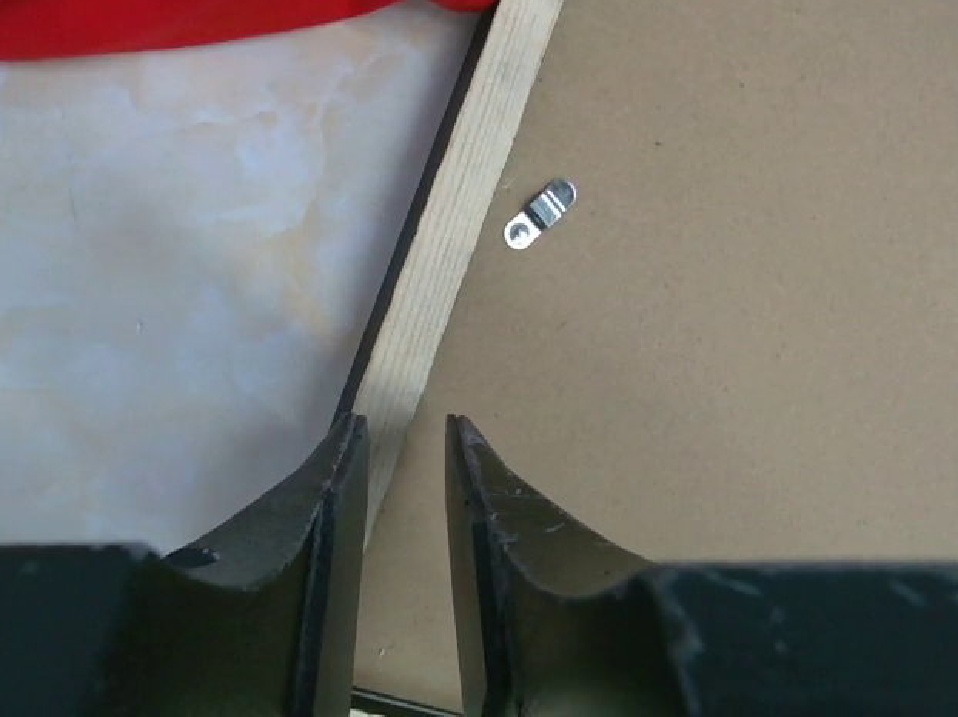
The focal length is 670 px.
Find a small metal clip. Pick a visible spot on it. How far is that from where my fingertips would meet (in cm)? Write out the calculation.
Where the fingertips would meet: pixel (405, 434), depth: about 14.9 cm
Small metal clip: pixel (555, 200), depth: about 18.1 cm
Ahead = object depth - fingertip depth = 18.1 - 14.9 = 3.2 cm
Right of the fingertips: about 4.1 cm
Down from the fingertips: about -5.9 cm
Distance = sqrt(ahead^2 + right^2 + down^2) = sqrt(3.2^2 + 4.1^2 + (-5.9)^2) = 7.9 cm
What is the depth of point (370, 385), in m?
0.16
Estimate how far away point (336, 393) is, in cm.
17.4
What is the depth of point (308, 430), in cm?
17.2
